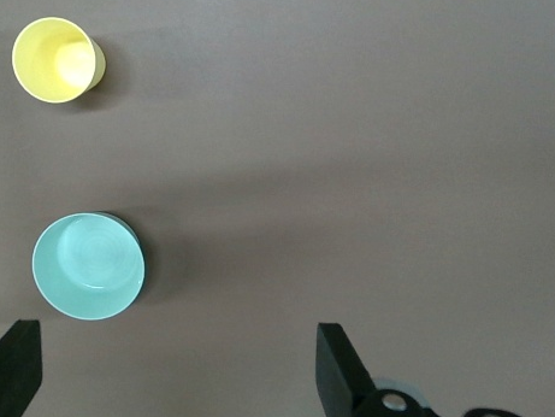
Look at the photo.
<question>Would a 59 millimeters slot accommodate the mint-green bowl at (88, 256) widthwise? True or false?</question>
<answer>false</answer>
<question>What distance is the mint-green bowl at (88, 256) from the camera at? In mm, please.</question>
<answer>536 millimeters or so.</answer>
